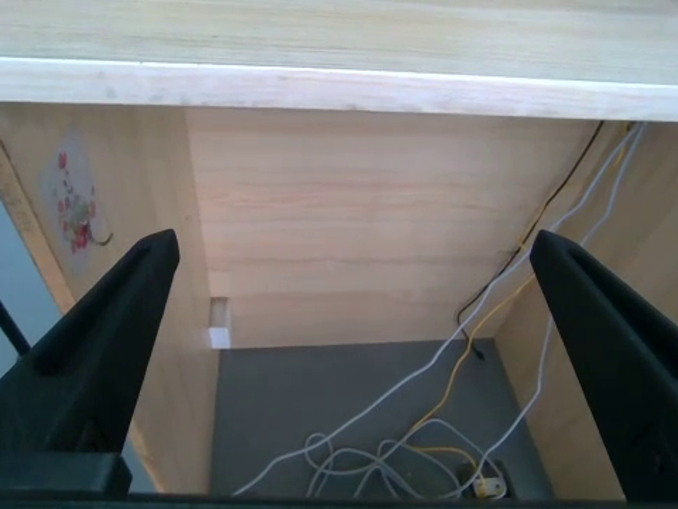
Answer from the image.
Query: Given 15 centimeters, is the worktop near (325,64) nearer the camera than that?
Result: No
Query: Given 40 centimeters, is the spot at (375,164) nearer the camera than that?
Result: No
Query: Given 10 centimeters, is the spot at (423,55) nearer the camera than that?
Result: No
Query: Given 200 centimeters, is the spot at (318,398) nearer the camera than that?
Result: Yes
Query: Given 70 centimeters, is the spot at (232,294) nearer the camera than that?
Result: No
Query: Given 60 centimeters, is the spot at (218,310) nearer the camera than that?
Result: No
